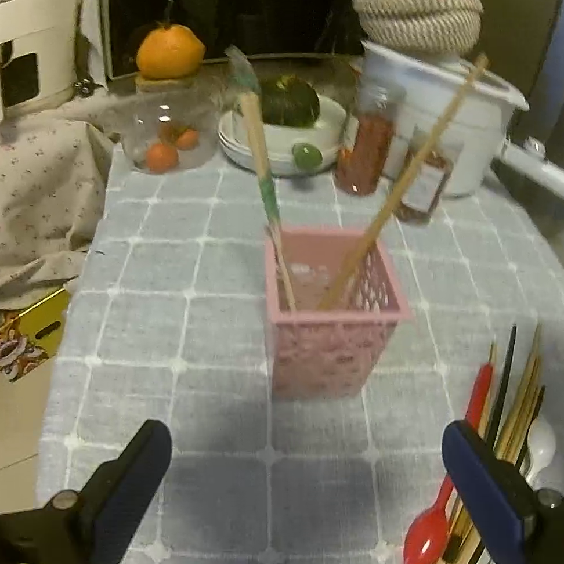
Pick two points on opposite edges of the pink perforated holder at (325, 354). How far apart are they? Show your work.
True size ≈ 7.6 cm
Opposite edges: (267, 313), (409, 310)
Size in the image = sqrt((409 - 267)^2 + (313 - 310)^2) = 142 px
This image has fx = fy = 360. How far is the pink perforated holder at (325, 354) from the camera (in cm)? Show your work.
Depth = focal length * true size / size in the image = 360 * 7.6 / 142 = 19.3 cm
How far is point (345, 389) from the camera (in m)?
0.25
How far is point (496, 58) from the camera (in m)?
0.45
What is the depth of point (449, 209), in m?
0.44
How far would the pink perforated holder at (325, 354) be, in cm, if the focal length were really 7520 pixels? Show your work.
Depth = focal length * true size / size in the image = 7520 * 7.6 / 142 = 402.5 cm
